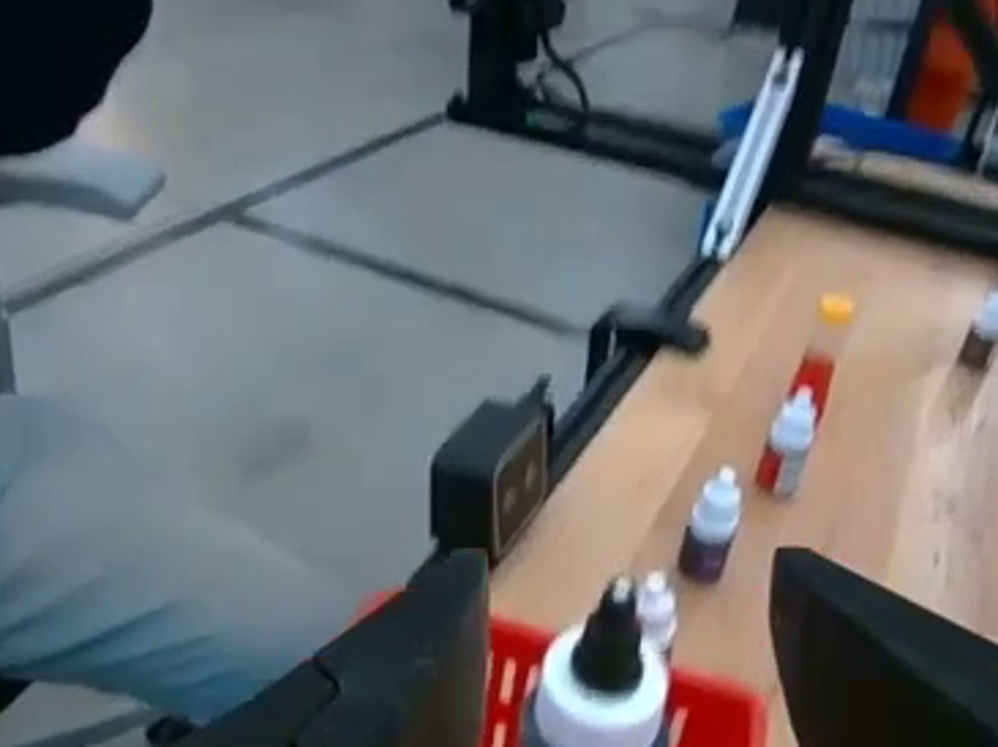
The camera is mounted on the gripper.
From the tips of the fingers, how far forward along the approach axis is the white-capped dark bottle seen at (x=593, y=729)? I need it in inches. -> 2.0
